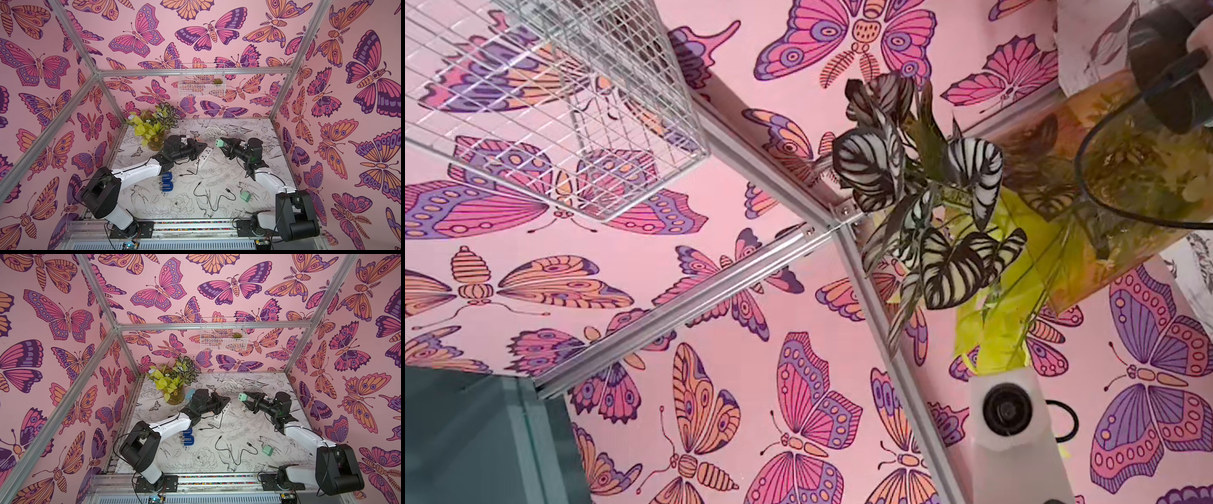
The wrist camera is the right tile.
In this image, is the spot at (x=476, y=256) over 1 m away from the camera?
no
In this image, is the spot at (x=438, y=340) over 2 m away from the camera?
no
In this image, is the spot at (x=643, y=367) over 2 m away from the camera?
no
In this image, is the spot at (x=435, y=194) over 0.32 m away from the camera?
yes
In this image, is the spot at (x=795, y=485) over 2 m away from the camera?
no
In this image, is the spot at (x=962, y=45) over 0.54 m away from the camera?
yes
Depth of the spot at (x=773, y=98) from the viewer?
0.686 m
